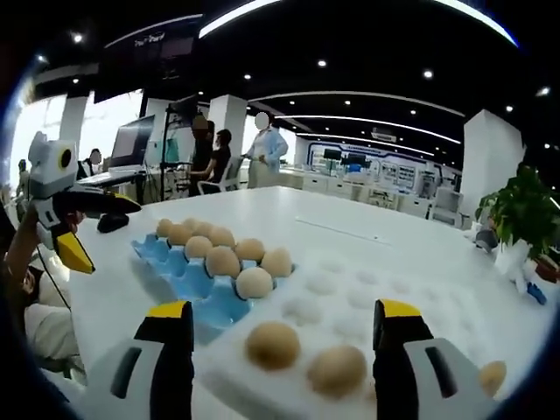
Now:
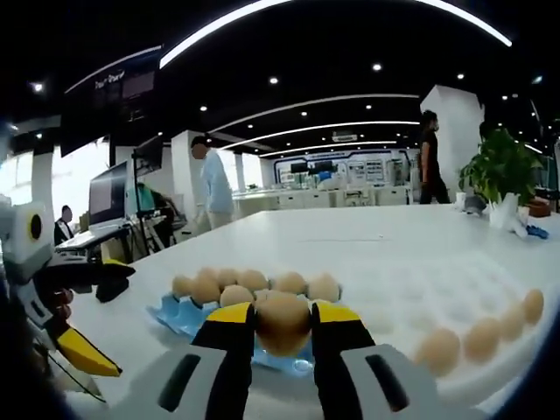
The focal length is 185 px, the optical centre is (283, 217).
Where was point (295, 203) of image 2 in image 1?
[318, 187]
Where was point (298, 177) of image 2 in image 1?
[330, 163]
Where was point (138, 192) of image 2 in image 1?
[166, 145]
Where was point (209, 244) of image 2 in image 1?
[214, 203]
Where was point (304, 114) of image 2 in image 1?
[347, 103]
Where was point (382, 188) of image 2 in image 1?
[406, 196]
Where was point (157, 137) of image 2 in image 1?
[195, 96]
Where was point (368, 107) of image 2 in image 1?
[413, 112]
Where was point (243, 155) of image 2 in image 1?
[280, 129]
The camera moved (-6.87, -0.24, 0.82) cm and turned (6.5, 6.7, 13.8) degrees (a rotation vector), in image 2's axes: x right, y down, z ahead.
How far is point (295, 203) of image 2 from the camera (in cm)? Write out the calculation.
Match in image 1: (318, 187)
Lens distortion: small
Corrected for the turn = (318, 187) rotated by (-6.5, -6.7, -13.8) degrees = (290, 204)
Parallax in x = 290 - 295 = -5 px, too small to triangulate
Depth: about 292.2 cm
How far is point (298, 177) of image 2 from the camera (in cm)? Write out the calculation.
Match in image 1: (330, 163)
Lens distortion: small
Corrected for the turn = (330, 163) rotated by (-6.5, -6.7, -13.8) degrees = (296, 179)
Parallax in x = 296 - 298 = -2 px, too small to triangulate
Depth: about 591.5 cm
